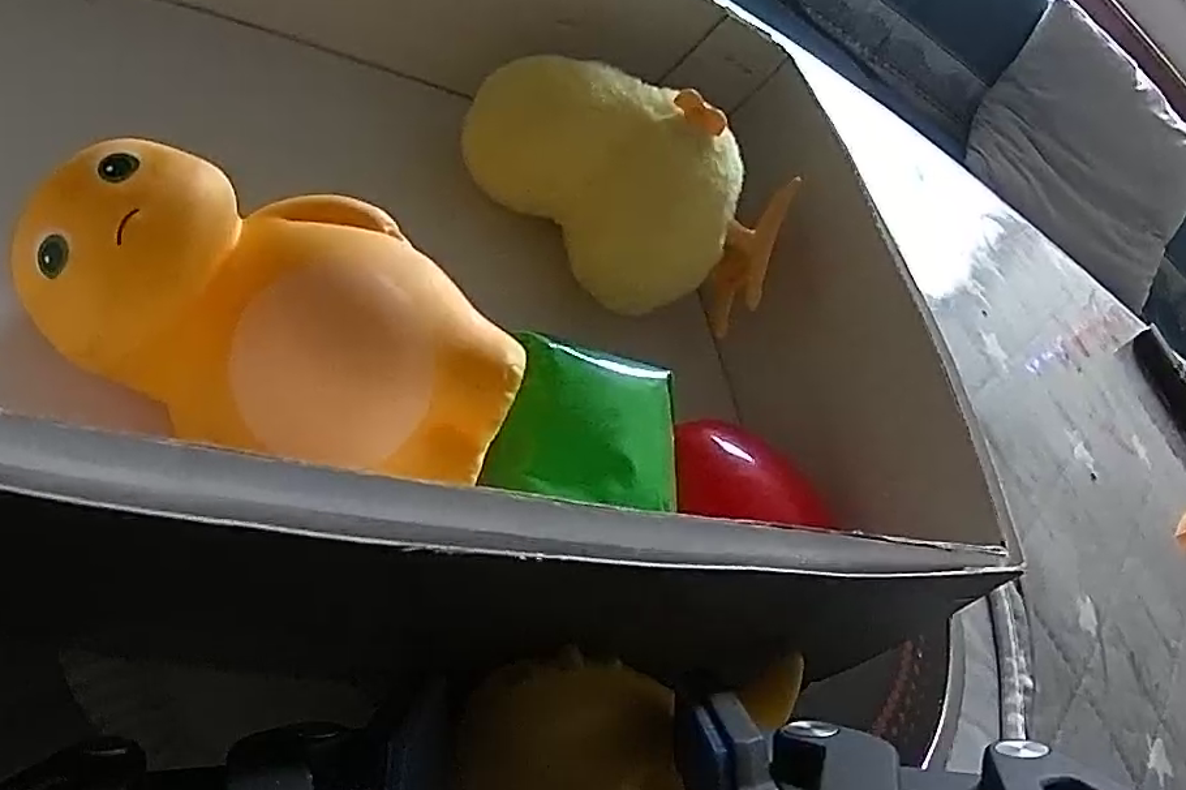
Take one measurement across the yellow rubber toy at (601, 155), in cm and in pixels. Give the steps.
Physical size ≈ 9.4 cm
Opposite edges: (500, 66), (760, 296)
Apparent size = sqrt((760 - 500)^2 + (296 - 66)^2) = 347 px
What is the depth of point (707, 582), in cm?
14.5
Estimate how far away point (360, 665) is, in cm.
16.1
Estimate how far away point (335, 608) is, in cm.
13.2
